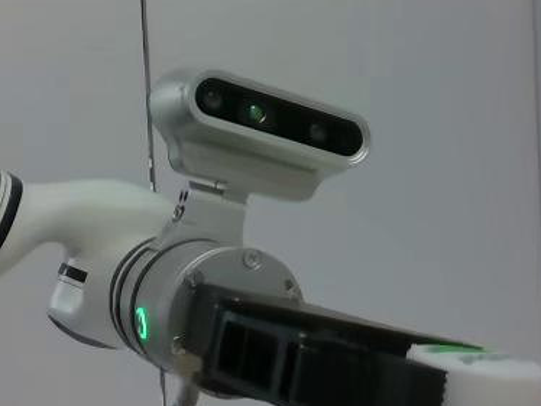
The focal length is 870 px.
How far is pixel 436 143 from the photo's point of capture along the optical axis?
2.722 ft

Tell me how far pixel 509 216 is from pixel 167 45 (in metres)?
0.366

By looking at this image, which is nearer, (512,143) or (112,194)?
(112,194)

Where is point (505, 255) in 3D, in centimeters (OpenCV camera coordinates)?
(22.6, 5.0, 85.3)

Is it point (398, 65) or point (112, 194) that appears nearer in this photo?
point (112, 194)

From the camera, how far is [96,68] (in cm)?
75.2

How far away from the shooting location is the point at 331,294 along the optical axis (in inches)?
32.15

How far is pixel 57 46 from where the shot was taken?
744 mm

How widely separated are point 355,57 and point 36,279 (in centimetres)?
34.7

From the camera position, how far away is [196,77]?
271 millimetres

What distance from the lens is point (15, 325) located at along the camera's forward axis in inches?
29.77

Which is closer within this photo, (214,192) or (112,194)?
(214,192)

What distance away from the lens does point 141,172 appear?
0.769 meters

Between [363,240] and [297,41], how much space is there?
19.5 cm

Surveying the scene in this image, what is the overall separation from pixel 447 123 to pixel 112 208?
18.83 inches

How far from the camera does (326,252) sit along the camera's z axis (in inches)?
31.99

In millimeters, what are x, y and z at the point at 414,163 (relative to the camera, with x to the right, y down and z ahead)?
(136, -37, 826)
